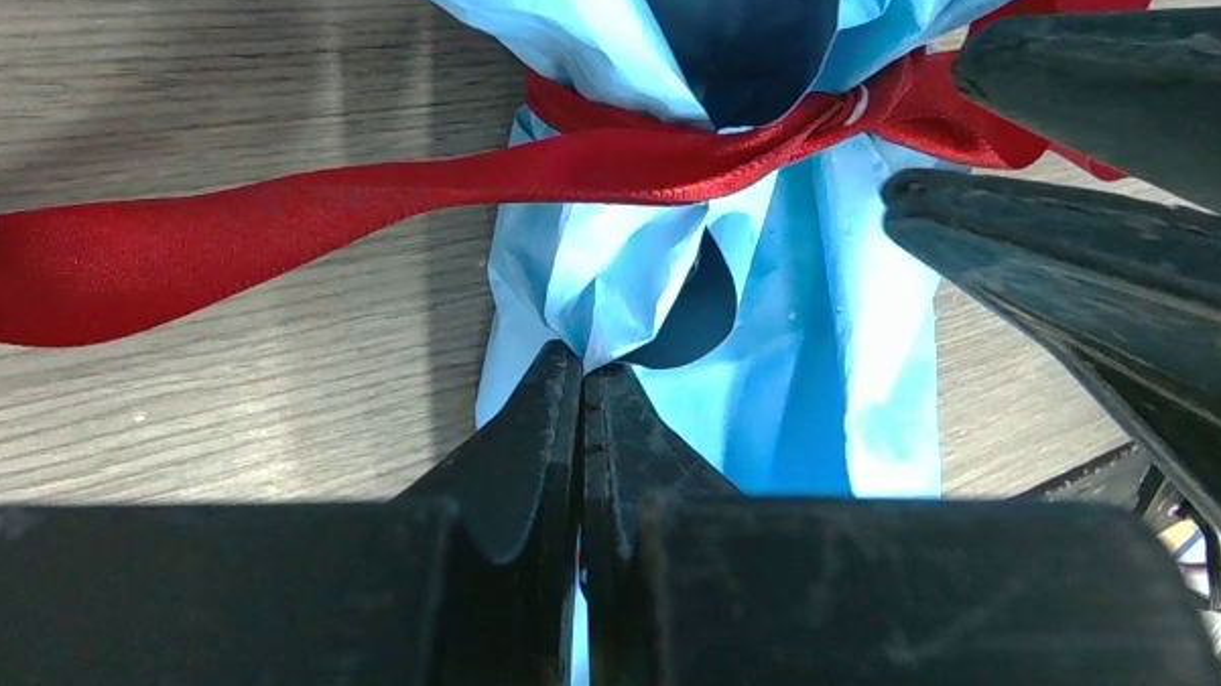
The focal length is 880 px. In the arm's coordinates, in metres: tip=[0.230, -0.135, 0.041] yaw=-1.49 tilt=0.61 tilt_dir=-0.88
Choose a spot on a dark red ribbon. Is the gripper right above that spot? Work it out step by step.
Dark red ribbon: pixel (240, 218)
Going straight down, the gripper lands at: (500, 275)
Error right in the picture ≈ -0.046 m
Error up in the picture ≈ 0.032 m
Picture right, in the arm's axes = (cos(yaw), sin(yaw)) = (cos(-1.49), sin(-1.49)) = (0.081, -0.997)
Picture up, in the arm's axes = (-sin(yaw), cos(yaw)) = (0.997, 0.081)
Move = error right × picture right + error up × picture up = -0.046 × (0.081, -0.997) + 0.032 × (0.997, 0.081) = (0.028, 0.048) m
Target = tip + move = (0.230, -0.135) + (0.028, 0.048) = (0.258, -0.087) m
Distance to move = √(0.028² + 0.048²) = 0.056 m
Lined up (within 0.02 m)? 0.056 ≥ 0.02, so no
